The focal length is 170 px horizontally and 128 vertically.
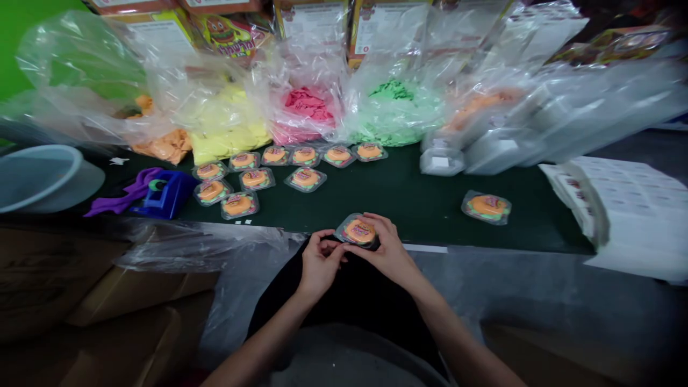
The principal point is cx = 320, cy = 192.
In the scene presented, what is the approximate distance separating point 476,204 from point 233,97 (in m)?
0.836

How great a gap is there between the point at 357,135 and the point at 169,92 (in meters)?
0.482

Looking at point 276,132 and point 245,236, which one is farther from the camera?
point 245,236

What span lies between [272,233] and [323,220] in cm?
46.7

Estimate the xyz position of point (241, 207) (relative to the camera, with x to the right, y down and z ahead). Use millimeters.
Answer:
(-180, 46, 383)

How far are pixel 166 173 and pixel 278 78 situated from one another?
0.452 meters

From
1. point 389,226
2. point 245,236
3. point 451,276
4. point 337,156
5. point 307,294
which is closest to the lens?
point 307,294

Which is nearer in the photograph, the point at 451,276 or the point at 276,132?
the point at 276,132

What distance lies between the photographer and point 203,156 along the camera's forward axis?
47.3cm

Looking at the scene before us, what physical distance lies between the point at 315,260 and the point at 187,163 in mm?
551

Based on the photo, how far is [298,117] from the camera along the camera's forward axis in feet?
1.348

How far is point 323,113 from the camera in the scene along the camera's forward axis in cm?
51.1

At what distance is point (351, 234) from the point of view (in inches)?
13.10

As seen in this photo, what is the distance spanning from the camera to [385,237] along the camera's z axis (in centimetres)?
29.4

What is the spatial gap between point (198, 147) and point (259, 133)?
180 mm

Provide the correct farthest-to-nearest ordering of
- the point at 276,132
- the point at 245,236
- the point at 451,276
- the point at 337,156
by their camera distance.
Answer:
the point at 451,276 > the point at 245,236 > the point at 276,132 > the point at 337,156

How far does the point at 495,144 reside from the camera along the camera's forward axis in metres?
0.351

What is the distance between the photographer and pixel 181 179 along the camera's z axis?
41.8 cm

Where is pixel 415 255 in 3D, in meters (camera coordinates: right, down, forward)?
(0.563, 0.496, 0.982)

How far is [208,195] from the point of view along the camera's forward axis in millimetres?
412

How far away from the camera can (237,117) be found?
0.449 meters

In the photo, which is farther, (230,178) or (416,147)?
(416,147)

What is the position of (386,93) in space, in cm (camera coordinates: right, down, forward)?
(21.5, -42.4, 54.1)
